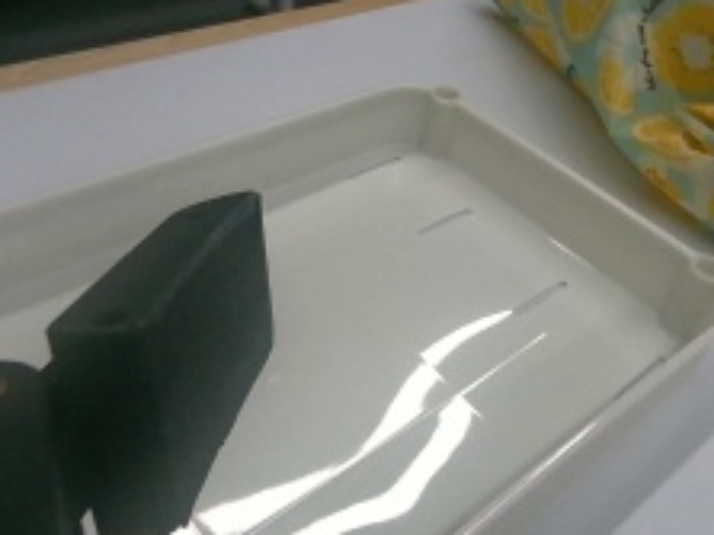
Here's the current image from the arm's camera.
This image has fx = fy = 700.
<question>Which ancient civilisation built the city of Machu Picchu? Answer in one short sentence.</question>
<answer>Machu Picchu was built by the Inca.</answer>
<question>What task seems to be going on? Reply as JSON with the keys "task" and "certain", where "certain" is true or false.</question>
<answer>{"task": "reaching into or over a shallow container with a gripper", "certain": false}</answer>
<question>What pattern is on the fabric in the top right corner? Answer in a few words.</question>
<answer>Yellow fruit slices on pale green</answer>
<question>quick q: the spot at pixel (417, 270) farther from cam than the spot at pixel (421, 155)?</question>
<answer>No.</answer>
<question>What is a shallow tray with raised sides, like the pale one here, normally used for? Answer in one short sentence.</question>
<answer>It is used for holding or carrying things and keeping them together.</answer>
